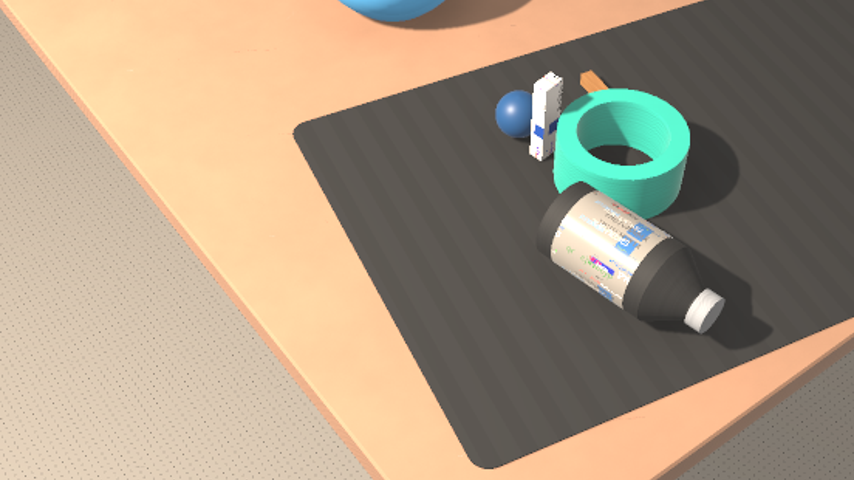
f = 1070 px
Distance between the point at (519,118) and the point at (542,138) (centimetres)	3 cm
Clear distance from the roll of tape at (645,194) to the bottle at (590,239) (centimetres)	1 cm
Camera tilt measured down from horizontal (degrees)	48 deg
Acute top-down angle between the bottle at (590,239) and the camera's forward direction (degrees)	43 deg
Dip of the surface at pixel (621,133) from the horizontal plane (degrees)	90 deg
